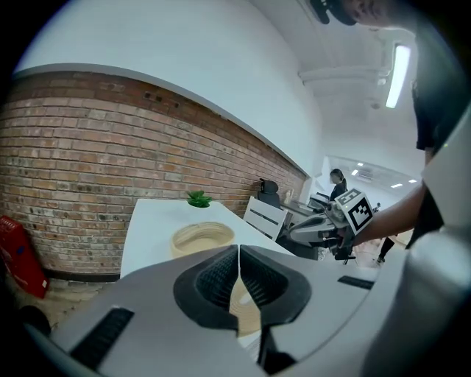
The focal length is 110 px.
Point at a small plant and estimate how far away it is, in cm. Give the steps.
Location: (196, 199)
Endpoints: (188, 199), (211, 199)
Span in the image = 211 - 188 = 23 px
Real span ≈ 11.0 cm
Depth = focal length · real span / span in the image = 110 · 11.0 / 23 = 52.6 cm
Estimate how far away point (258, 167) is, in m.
1.27
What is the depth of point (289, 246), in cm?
85.5
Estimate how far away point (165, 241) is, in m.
0.34
